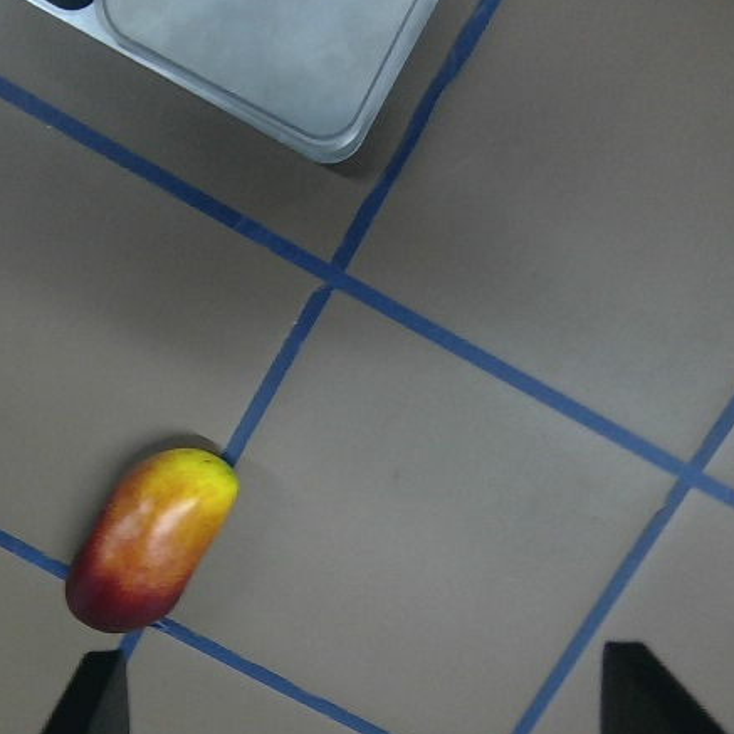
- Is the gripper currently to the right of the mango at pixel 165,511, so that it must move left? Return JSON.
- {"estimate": true}
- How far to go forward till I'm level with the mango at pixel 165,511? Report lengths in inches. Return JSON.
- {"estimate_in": 9.7}
